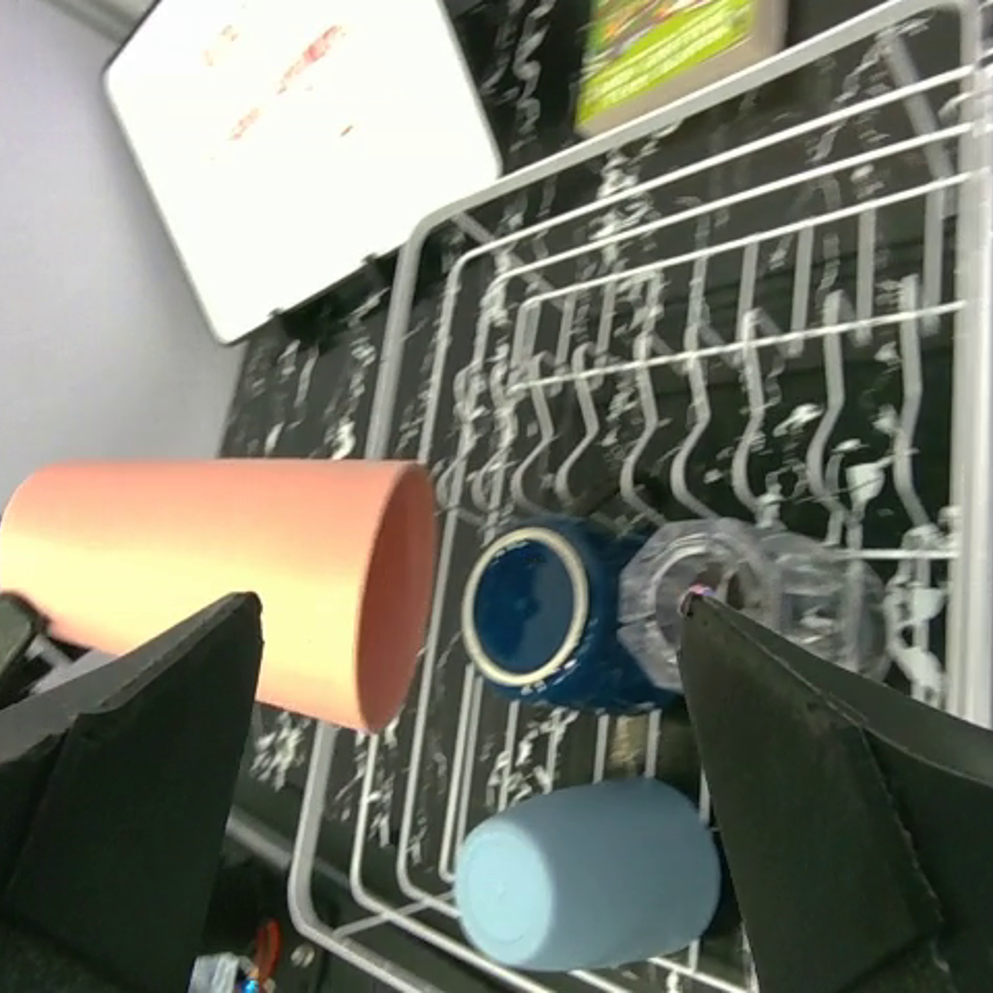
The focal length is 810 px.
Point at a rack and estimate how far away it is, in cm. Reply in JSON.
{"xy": [652, 352], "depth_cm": 48.3}
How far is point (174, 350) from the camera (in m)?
0.870
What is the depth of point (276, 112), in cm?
68.5
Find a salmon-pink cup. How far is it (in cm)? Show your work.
Position in the image: (118, 549)
Edge pixels: (3, 519), (429, 605)
Size in pixels = √((429 - 3)² + (605 - 519)²) = 435 px
True size ≈ 14.1 cm
Distance from the camera = focal length · true size / size in pixels = 810 · 14.1 / 435 = 26.3 cm
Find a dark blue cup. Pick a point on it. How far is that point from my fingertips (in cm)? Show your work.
Where the fingertips would meet: pixel (463, 611), depth ≈ 14.9 cm
Dark blue cup: pixel (540, 588), depth ≈ 35.8 cm
Ahead = object depth - fingertip depth = 35.8 - 14.9 = 20.9 cm
Right of the fingertips ≈ 3.1 cm
Down from the fingertips ≈ 1.7 cm
Total distance = √(ahead² + right² + down²) = √(20.9² + 3.1² + 1.7²) = 21.2 cm
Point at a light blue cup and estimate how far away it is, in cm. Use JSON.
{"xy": [586, 878], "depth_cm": 30.0}
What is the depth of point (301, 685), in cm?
23.3
